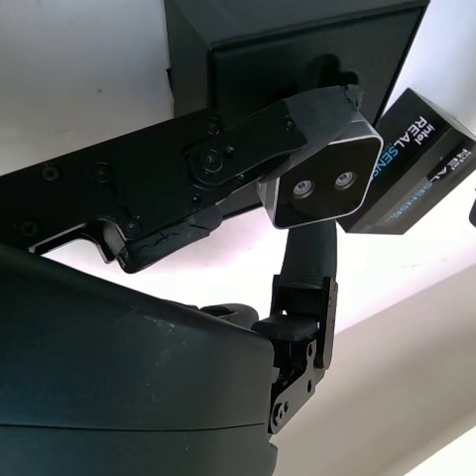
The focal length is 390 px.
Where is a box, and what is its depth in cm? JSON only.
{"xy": [244, 55], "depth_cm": 11.8}
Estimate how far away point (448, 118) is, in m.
0.24
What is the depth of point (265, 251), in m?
0.33
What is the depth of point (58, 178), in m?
0.07
